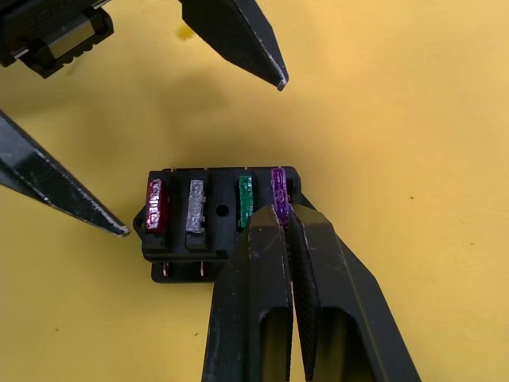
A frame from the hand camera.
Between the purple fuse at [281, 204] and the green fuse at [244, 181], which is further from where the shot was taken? Comparing the green fuse at [244, 181] with the purple fuse at [281, 204], the object at greater depth is the green fuse.
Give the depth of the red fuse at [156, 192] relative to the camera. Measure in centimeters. Relative to the camera, the red fuse at [156, 192] sits at a depth of 12.7 cm.
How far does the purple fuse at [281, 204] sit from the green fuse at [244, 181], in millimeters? The direct distance between the green fuse at [244, 181] and the purple fuse at [281, 204] works out to 38 mm.
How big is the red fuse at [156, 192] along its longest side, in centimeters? Judging from the image, the red fuse at [156, 192] is about 2.2 cm long.
